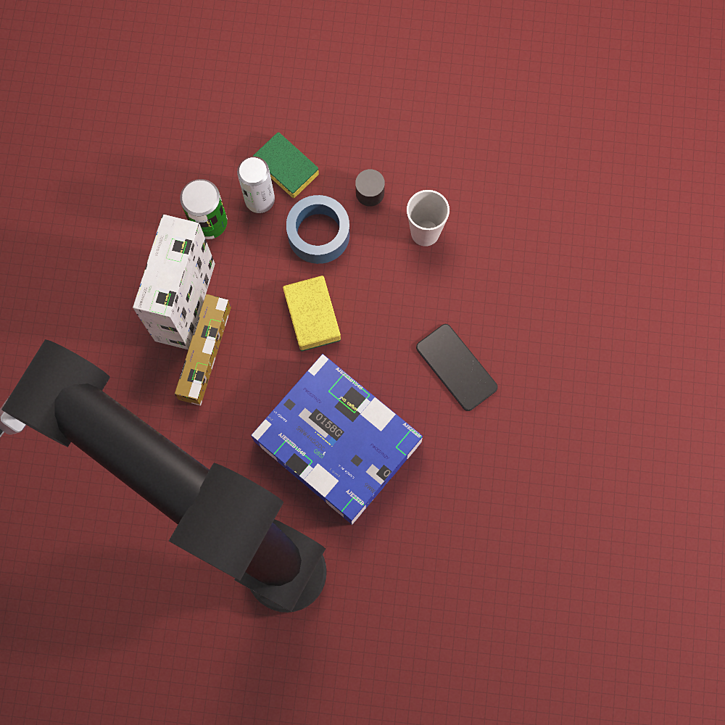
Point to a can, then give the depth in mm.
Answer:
(256, 184), 2028 mm

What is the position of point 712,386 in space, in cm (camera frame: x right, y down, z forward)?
(59.4, 4.0, 207.5)

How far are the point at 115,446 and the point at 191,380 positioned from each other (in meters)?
0.531

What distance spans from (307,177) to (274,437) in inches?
18.57

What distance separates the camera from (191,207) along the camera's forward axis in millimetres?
2029

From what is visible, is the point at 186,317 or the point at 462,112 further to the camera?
the point at 462,112

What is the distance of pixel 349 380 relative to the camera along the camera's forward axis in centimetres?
201.7

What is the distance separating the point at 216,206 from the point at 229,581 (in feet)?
2.033

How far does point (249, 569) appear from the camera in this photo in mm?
1612

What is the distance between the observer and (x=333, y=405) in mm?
2006

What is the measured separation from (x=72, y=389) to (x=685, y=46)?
1318 millimetres

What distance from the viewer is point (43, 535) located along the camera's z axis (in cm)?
202.2

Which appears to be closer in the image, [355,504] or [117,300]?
[355,504]

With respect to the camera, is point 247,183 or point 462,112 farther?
point 462,112

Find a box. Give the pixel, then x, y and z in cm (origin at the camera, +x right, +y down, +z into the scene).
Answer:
[203, 349], at (-26.7, -2.1, 204.8)

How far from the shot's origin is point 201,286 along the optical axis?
2071 mm

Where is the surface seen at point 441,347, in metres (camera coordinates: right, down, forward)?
(0.136, -0.025, 2.086)

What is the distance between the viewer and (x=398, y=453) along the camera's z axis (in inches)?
78.21

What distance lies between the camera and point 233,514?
4.674 ft
